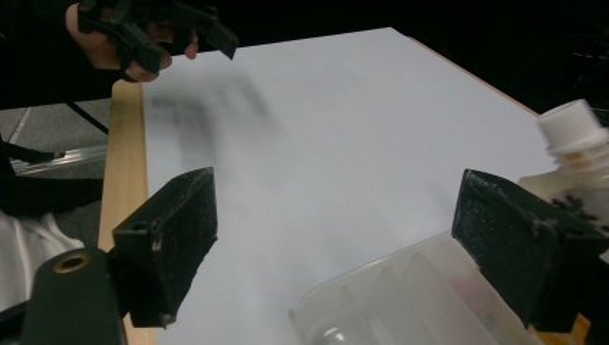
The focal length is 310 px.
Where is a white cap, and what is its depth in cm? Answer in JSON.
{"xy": [573, 131], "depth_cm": 12.5}
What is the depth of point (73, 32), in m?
0.332
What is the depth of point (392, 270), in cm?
20.3
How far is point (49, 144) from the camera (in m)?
1.293
